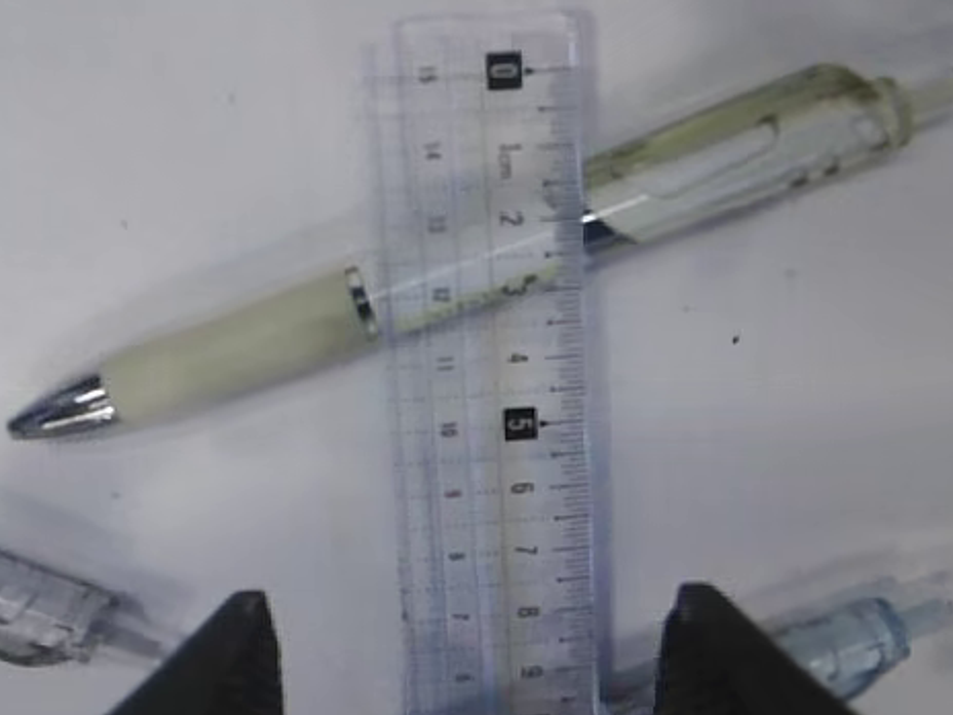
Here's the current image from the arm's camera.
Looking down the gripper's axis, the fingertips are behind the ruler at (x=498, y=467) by 4.3 centimetres.
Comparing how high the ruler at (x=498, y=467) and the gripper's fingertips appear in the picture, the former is higher.
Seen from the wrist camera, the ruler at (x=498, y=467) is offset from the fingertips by 0.6 centimetres to the right.
